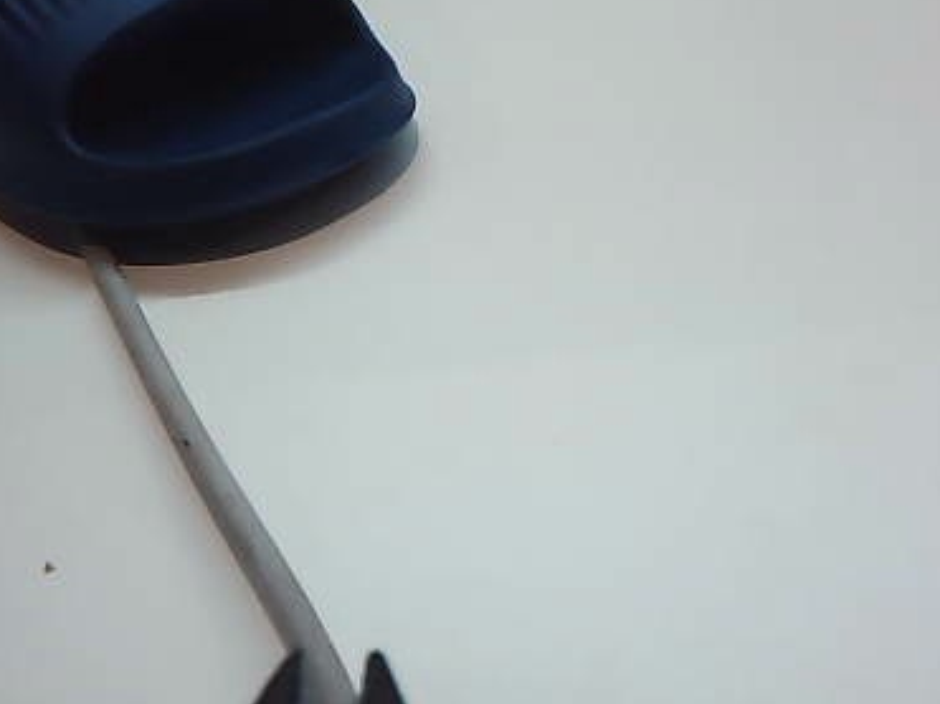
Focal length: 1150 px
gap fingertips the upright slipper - 24.6 centimetres
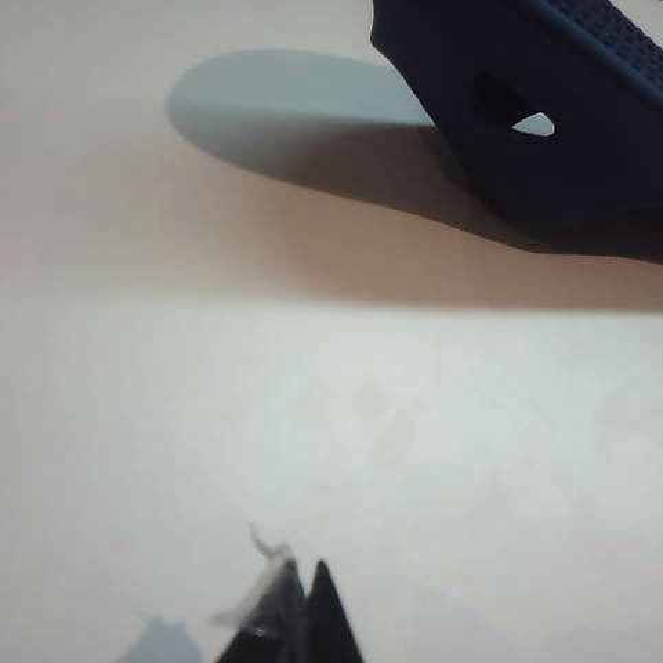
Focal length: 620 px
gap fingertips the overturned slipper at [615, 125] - 19.4 centimetres
